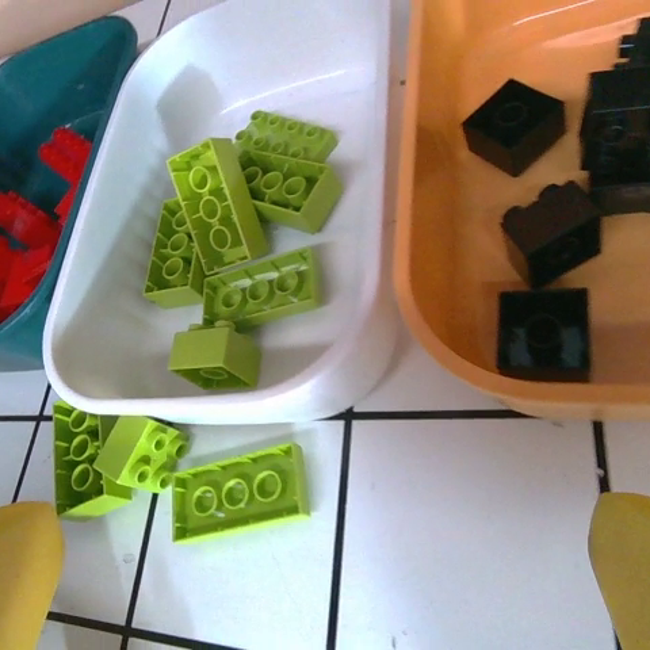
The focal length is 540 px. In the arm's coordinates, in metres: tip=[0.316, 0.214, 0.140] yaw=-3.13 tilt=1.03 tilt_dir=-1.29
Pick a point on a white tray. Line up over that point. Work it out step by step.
White tray: pixel (286, 54)
Spot straight below the gripper: (464, 579)
Gap right in the image ~ -0.056 m
Gap up in the image ~ 0.291 m
Image right, in the arm's axes = (cos(yaw), sin(yaw)) = (cos(-3.13), sin(-3.13)) = (-1.000, -0.012)
Image up, in the arm's axes = (-sin(yaw), cos(yaw)) = (0.012, -1.000)
Move = gap right * image right + gap up * image up = -0.056 * (-1.000, -0.012) + 0.291 * (0.012, -1.000) = (0.059, -0.290) m
Target = tip + move = (0.316, 0.214) + (0.059, -0.290) = (0.375, -0.076) m
Distance to move = sqrt(0.059**2 + (-0.290)**2) = 0.296 m
Lined up already (within 0.02 m)? 0.296 >= 0.02, so no
